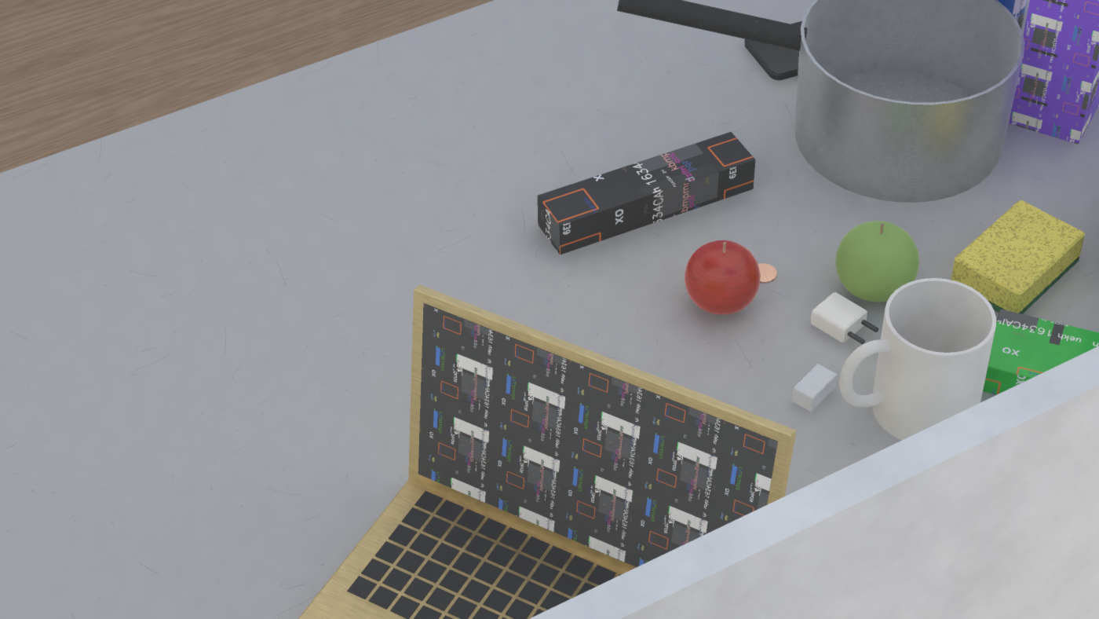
(1) Check the length of the box near <645, 192>. Answer in meters.
Solution: 0.20 m
(2) 0.04 m wide hole, the box near <645, 192> pass or not
Reply YES or NO.
Solution: NO
